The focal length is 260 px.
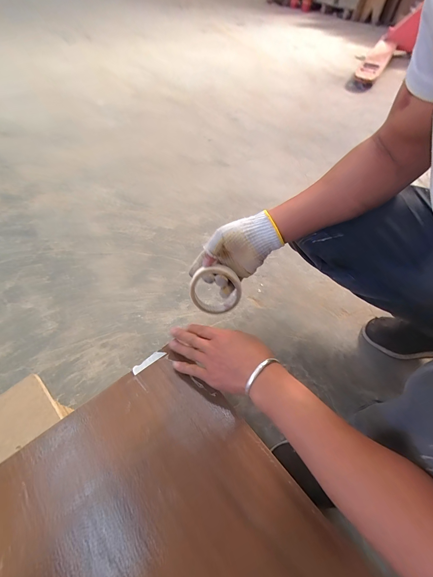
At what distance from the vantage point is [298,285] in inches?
27.77

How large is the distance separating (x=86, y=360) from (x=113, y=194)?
1.876 feet

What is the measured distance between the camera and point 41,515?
0.309m

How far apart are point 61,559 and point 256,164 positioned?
117.2 cm

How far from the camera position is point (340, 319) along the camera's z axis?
654 mm

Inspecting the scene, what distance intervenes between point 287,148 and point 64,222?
91.0cm

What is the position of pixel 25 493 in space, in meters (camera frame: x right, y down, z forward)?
(-0.237, 0.255, 0.319)

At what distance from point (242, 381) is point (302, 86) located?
187.2 cm

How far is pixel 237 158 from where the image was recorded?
1.073m

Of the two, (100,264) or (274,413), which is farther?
(100,264)

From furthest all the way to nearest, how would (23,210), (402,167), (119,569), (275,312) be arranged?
(23,210) > (275,312) > (402,167) > (119,569)

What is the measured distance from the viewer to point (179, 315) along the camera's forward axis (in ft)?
2.057

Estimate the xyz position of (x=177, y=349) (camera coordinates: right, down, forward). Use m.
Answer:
(-0.064, 0.101, 0.423)

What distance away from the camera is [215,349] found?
14.84 inches

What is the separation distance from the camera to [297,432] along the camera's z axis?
0.275 m

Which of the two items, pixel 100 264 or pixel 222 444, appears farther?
pixel 100 264

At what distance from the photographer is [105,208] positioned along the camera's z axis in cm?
83.0

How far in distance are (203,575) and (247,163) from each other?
45.31 inches

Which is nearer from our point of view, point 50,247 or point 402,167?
point 402,167

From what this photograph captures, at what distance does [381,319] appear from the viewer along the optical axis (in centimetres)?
61.7

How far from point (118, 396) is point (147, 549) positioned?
0.180 metres

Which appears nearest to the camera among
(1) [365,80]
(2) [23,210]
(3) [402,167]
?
(3) [402,167]

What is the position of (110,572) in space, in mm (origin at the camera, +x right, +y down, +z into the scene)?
(-116, 310, 281)
